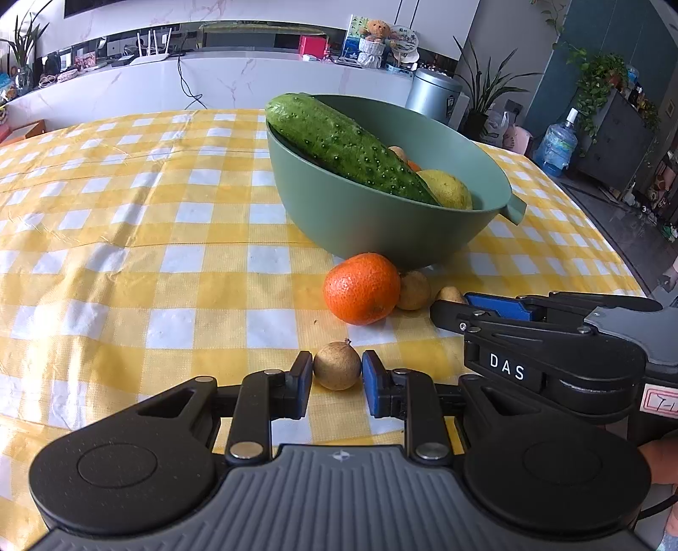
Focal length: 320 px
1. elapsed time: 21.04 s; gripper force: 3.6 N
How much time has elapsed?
The elapsed time is 21.04 s.
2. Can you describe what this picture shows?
A black gripper is around a small round brown fruit on a checked tablecloth, with an orange citrus fruit and a green bowl holding a cucumber and other produce nearby, and a second gripper at the right.
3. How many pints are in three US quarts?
There are 6 pints in three US quarts.
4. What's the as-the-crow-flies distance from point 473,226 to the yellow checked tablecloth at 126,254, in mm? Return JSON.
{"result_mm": 240}
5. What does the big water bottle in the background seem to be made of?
Clear bluish plastic
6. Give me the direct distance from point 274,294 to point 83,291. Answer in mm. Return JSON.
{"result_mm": 137}
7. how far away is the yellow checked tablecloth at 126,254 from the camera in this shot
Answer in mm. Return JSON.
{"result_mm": 195}
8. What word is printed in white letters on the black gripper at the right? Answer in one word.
DAS
